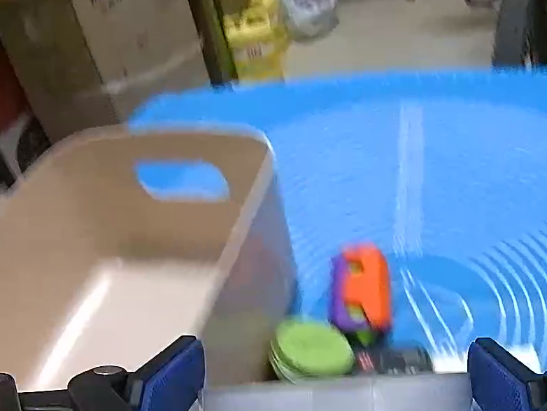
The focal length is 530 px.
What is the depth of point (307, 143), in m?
0.513
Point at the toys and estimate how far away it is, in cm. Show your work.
Location: (362, 290)
Endpoints: (331, 296), (391, 296)
Size in pixels = 391 - 331 = 60 px
Real size ≈ 4.0 cm
Depth = focal length * real size / size in pixels = 530 * 4.0 / 60 = 35.3 cm
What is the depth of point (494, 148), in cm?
46.1
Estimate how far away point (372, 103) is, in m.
0.548
